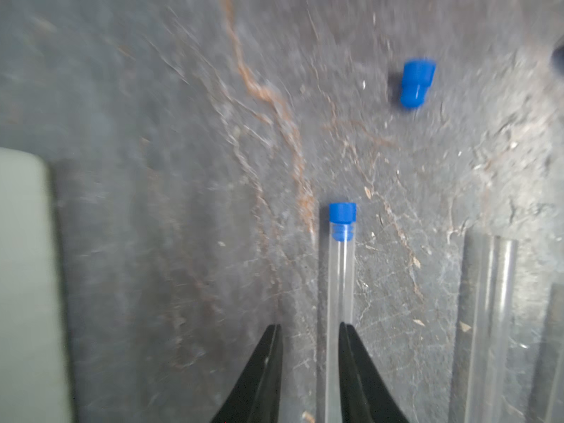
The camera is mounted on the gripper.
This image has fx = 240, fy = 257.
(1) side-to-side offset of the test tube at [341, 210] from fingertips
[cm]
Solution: Approximately 1.9 centimetres right.
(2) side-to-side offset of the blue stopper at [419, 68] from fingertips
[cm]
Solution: Approximately 5.8 centimetres right.
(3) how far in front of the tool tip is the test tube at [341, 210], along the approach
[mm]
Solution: That'd be 59 millimetres.
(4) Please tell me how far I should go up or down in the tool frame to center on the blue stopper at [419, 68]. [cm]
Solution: Go 9.2 centimetres up.
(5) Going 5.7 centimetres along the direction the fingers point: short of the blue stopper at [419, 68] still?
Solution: Yes
